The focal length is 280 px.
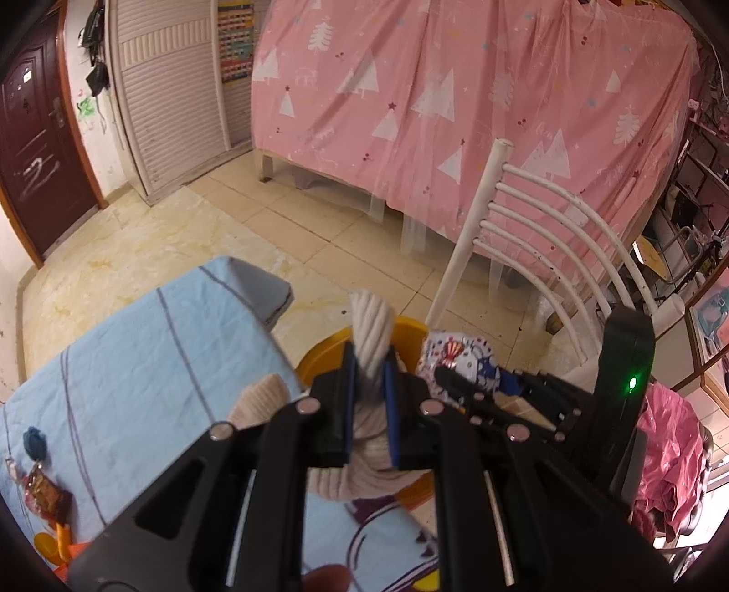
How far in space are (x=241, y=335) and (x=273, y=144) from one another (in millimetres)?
1551

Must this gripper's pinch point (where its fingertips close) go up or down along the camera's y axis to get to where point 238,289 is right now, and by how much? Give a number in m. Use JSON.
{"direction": "up", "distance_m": 0.033}

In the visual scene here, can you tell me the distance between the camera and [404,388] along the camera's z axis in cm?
8.7

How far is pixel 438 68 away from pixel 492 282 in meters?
0.93

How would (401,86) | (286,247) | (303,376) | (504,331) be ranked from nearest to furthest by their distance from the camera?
(303,376) < (401,86) < (504,331) < (286,247)

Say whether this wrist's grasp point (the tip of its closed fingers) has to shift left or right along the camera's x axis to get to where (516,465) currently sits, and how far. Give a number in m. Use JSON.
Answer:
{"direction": "right", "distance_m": 0.036}

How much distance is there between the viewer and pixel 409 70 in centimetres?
88.1

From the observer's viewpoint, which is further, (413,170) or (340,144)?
(340,144)

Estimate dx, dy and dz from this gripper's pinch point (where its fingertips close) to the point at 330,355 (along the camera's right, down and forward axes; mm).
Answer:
(-49, 52, 217)

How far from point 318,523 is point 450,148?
1142 millimetres

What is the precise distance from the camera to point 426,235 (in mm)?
1257

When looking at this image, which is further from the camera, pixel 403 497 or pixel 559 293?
pixel 559 293

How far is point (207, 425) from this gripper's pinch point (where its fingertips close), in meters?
0.15

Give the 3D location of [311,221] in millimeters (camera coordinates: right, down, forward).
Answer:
(-312, -358, 1476)

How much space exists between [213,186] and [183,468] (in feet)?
6.75

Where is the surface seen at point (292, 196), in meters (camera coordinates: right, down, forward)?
(-0.468, -0.561, 1.617)

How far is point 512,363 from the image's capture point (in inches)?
41.45

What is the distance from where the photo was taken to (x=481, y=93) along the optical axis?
0.79 meters

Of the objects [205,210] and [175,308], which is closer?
[175,308]

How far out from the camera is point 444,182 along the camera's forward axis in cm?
104.4

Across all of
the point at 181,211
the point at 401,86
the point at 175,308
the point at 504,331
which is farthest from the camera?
the point at 181,211

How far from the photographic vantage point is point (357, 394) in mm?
93

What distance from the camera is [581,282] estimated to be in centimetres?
89.0

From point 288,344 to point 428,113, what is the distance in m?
1.07

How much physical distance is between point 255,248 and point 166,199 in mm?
1016

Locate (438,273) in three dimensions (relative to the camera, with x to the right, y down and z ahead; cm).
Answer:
(33.1, -6.5, 132.1)

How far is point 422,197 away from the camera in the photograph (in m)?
1.12
